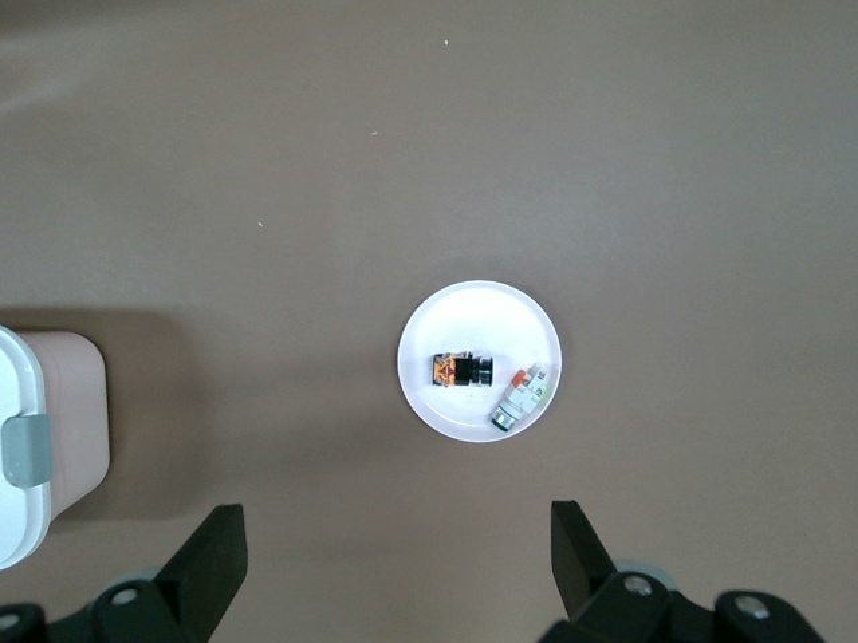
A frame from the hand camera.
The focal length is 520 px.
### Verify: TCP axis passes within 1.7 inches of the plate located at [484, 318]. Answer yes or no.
No

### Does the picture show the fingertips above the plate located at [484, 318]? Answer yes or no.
No

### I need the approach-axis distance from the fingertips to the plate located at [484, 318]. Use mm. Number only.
437

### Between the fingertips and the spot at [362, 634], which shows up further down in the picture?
The spot at [362, 634]

